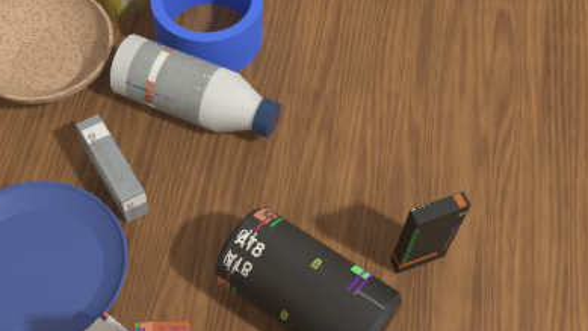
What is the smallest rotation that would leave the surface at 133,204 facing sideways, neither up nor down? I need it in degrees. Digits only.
1
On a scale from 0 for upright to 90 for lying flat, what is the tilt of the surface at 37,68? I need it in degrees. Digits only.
90
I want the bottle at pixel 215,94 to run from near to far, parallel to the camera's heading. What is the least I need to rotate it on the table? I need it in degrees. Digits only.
71
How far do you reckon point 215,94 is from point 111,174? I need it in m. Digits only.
0.103
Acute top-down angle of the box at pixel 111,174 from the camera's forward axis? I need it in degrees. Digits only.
36
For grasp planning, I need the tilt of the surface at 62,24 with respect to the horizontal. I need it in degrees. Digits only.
32
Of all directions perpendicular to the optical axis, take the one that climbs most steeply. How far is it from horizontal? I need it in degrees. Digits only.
32
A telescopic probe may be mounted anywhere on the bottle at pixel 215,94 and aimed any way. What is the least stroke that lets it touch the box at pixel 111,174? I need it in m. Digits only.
0.034
